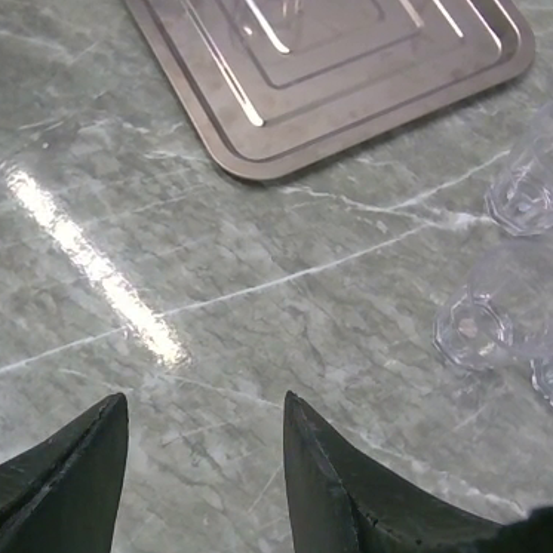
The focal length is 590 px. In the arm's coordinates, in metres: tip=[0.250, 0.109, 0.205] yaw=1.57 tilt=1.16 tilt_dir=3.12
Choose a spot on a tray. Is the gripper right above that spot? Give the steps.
Tray: at (331, 89)
Where the gripper would land: (203, 466)
Error right in the picture ≈ 0.088 m
Error up in the picture ≈ 0.260 m
Picture right, in the arm's axes = (cos(yaw), sin(yaw)) = (cos(1.57), sin(1.57)) = (0.001, 1.000)
Picture up, in the arm's axes = (-sin(yaw), cos(yaw)) = (-1.000, 0.001)
Move = error right × picture right + error up × picture up = 0.088 × (0.001, 1.000) + 0.260 × (-1.000, 0.001) = (-0.260, 0.088) m
Goal = tip + move = (0.250, 0.109) + (-0.260, 0.088) = (-0.010, 0.197) m
Distance to move = √((-0.260)² + 0.088²) = 0.274 m
Lined up (within 0.02 m)? 0.274 ≥ 0.02, so no
